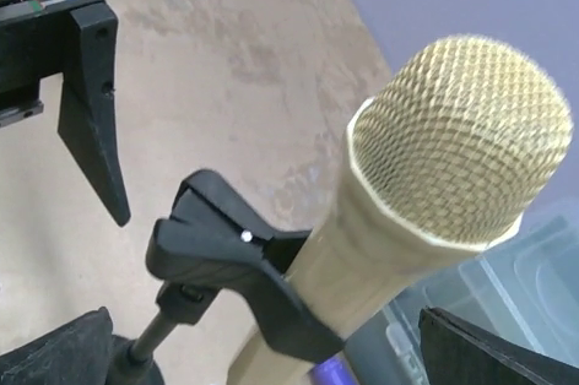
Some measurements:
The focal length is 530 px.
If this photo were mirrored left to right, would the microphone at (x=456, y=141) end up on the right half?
No.
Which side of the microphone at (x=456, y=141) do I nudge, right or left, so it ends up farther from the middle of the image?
Left.
